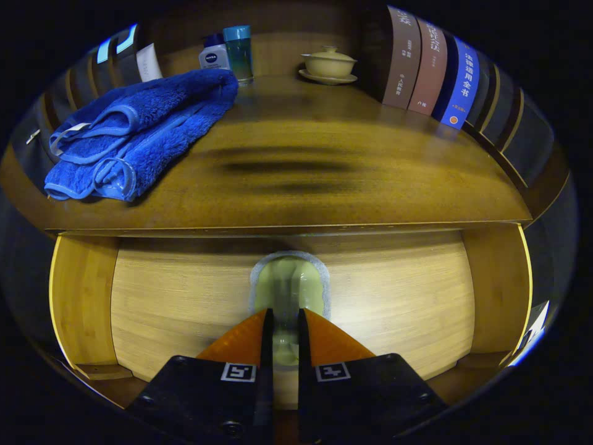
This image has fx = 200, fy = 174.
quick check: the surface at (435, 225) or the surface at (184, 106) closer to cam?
surface at (435, 225)

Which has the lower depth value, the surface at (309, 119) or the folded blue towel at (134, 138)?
folded blue towel at (134, 138)

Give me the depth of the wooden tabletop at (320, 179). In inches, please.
4.3

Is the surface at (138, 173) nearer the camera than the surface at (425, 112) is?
yes

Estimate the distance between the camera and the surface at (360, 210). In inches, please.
3.8

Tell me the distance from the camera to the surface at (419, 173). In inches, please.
4.5

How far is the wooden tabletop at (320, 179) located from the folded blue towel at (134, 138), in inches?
4.9

